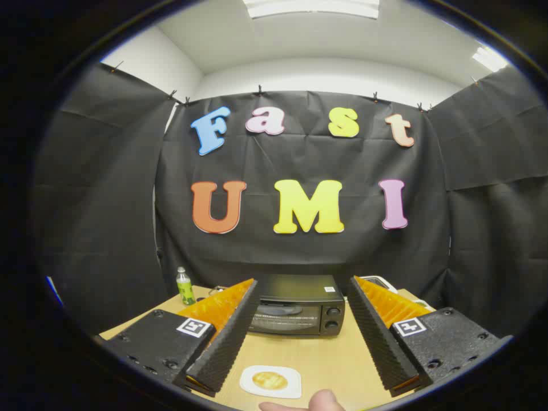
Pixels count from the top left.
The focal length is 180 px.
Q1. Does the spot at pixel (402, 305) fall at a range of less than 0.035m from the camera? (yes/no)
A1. No.

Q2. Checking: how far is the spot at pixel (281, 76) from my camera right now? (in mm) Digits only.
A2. 1105

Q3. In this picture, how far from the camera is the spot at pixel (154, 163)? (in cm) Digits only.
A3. 88.6

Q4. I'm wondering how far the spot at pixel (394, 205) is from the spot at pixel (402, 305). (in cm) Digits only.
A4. 92.4

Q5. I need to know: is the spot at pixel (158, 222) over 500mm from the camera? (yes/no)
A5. Yes.

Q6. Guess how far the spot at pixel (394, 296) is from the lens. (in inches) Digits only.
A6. 3.4

